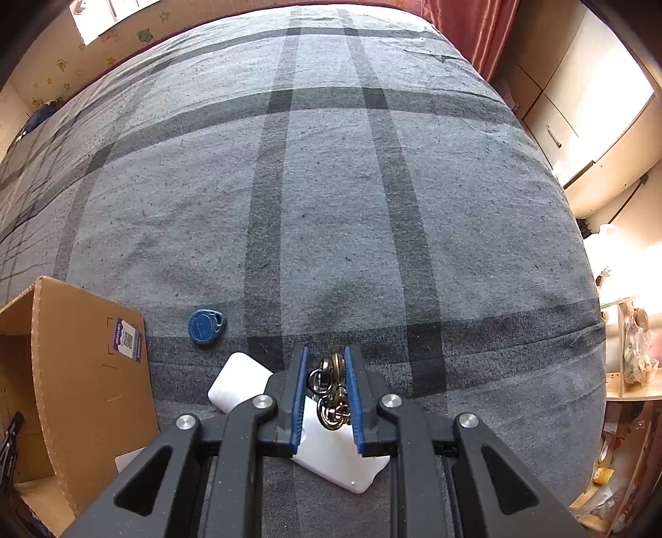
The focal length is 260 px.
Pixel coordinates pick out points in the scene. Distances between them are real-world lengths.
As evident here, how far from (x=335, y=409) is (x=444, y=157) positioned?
0.252 metres

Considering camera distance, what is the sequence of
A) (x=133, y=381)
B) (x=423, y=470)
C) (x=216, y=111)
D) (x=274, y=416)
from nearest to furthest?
1. (x=423, y=470)
2. (x=274, y=416)
3. (x=133, y=381)
4. (x=216, y=111)

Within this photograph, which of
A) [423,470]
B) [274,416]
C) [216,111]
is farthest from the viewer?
[216,111]

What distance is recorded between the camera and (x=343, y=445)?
14.6 centimetres

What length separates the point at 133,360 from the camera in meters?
0.151

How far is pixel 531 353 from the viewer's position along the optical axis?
0.162 meters

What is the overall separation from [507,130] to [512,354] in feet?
0.952

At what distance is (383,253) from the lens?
0.632 feet

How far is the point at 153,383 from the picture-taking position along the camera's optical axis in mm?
167

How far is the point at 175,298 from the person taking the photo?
187 mm

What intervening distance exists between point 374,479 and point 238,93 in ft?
1.477

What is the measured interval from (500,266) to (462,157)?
127 millimetres

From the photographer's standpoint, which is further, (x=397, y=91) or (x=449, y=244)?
(x=397, y=91)

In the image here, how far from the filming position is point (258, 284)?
0.617 feet

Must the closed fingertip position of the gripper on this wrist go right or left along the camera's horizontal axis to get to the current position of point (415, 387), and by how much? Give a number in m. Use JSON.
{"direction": "right", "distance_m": 0.062}

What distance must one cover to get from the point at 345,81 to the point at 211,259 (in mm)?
289

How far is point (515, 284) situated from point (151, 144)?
0.448 m

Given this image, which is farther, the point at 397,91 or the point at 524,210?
the point at 397,91

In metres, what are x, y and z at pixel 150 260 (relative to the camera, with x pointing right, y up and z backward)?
(-0.165, 0.025, -0.197)

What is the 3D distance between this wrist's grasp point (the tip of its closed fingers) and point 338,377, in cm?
1.4

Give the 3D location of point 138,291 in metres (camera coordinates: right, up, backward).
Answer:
(-0.173, -0.004, -0.189)

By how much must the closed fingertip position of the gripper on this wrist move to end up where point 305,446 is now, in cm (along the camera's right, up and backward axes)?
(-1.5, -7.0, -1.7)

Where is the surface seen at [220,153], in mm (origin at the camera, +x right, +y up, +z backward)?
(-113, 142, -227)

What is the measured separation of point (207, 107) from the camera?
10.00 inches

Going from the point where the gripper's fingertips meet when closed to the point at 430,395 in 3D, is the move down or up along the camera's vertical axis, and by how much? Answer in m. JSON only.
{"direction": "down", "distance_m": 0.042}

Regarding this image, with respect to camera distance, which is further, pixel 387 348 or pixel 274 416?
pixel 387 348

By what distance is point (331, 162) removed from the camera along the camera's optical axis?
219 millimetres
